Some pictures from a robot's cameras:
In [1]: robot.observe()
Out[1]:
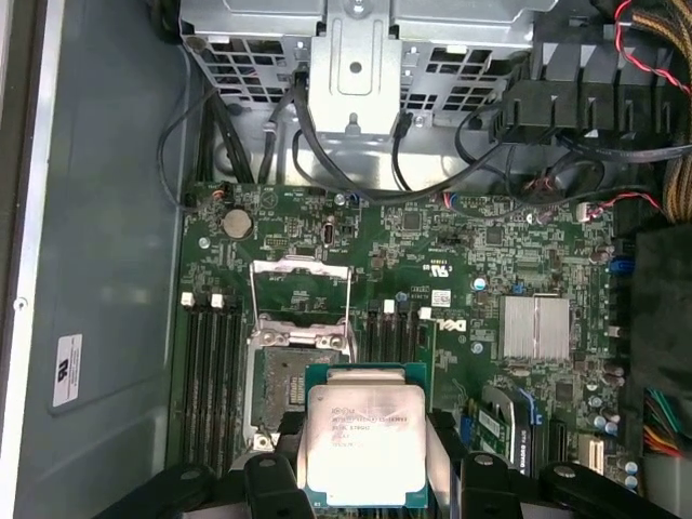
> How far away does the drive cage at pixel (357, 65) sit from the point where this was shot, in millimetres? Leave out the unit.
227
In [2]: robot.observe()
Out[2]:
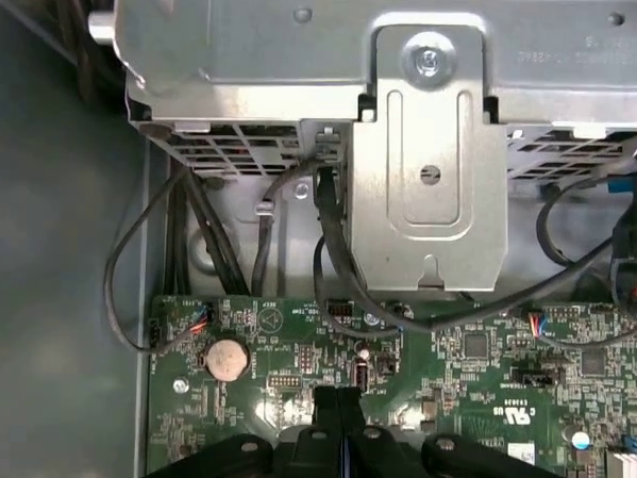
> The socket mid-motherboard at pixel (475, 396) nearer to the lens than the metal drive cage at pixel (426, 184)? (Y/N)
N
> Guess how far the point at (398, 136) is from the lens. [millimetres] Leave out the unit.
132
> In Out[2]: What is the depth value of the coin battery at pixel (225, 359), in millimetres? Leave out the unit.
203
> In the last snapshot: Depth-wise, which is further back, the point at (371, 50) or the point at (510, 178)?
point at (510, 178)
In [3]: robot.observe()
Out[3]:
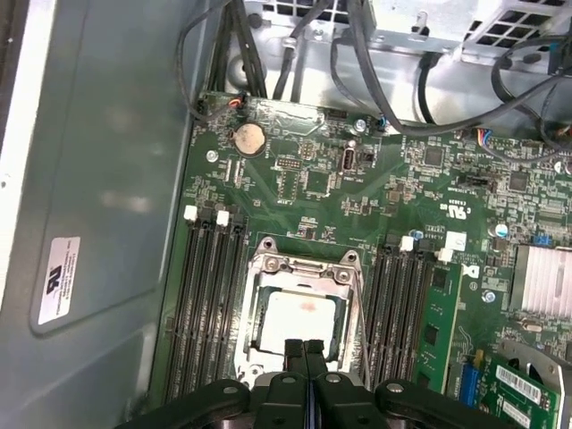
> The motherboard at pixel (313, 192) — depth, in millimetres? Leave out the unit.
235
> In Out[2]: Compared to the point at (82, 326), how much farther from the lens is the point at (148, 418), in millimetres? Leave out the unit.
54
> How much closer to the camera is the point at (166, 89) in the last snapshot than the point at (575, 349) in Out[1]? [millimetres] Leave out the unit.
102
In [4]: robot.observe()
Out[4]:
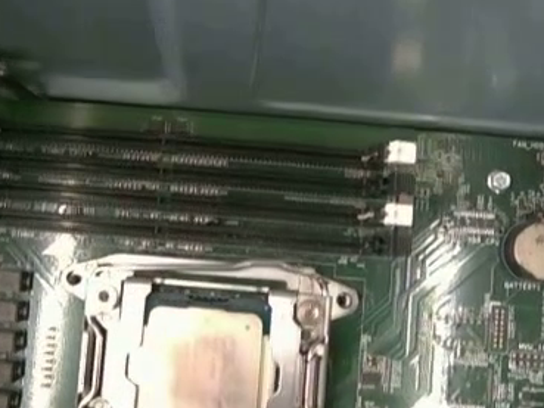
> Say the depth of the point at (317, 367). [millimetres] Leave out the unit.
194
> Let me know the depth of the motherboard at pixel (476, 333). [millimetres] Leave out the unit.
207
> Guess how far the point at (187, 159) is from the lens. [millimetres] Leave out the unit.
205
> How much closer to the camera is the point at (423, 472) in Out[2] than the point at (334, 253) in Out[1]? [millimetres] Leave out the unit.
214
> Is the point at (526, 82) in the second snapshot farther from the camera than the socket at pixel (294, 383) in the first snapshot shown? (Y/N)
N
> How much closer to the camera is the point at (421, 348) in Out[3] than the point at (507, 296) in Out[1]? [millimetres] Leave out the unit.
71
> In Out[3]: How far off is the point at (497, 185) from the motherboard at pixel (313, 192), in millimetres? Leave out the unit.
122
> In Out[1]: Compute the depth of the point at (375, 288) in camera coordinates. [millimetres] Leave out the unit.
300
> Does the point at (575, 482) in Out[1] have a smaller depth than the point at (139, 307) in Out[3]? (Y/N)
Y
